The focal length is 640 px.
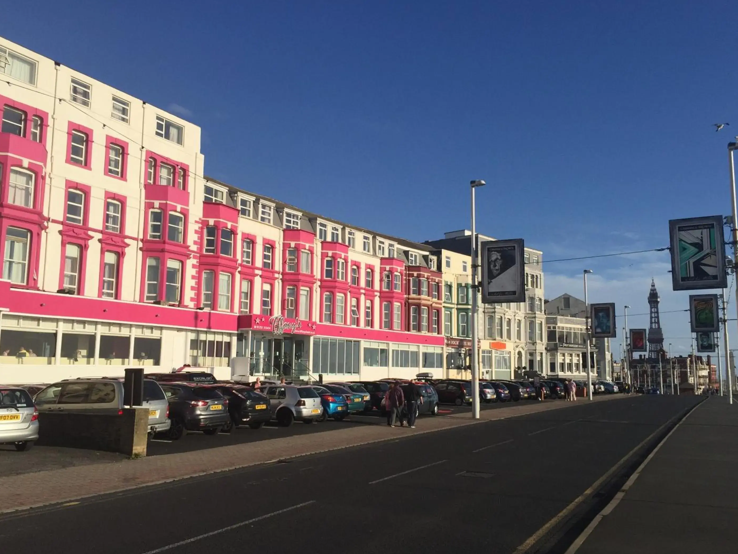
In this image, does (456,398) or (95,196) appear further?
(456,398)

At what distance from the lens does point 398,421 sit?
84.0ft

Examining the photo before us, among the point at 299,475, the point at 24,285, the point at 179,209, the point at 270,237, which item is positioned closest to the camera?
the point at 299,475

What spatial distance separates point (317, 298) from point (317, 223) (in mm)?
5698

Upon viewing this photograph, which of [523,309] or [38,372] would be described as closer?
[38,372]

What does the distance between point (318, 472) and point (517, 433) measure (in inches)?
403

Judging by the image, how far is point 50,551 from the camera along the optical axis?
23.8 ft

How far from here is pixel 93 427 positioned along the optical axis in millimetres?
15518

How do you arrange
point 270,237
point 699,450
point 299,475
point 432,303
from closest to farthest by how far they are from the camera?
point 299,475
point 699,450
point 270,237
point 432,303

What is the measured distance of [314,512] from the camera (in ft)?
30.3

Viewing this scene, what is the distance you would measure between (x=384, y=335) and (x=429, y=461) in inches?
1497

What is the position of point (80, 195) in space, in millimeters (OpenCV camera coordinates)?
(-13864, -3912, 31214)

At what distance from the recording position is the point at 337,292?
1892 inches

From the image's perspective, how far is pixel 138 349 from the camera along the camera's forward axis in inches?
1309

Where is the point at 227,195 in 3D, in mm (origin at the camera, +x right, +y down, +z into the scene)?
(-9038, -5171, 41259)

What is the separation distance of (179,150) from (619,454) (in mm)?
29156

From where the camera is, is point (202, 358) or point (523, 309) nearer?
point (202, 358)

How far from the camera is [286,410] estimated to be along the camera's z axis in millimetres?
23376

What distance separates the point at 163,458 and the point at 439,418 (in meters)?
15.2

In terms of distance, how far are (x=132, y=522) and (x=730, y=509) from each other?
841cm

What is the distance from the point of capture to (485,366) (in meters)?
67.5

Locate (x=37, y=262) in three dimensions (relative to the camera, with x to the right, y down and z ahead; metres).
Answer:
(-14.69, -0.64, 28.76)

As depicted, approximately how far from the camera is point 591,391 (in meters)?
50.0
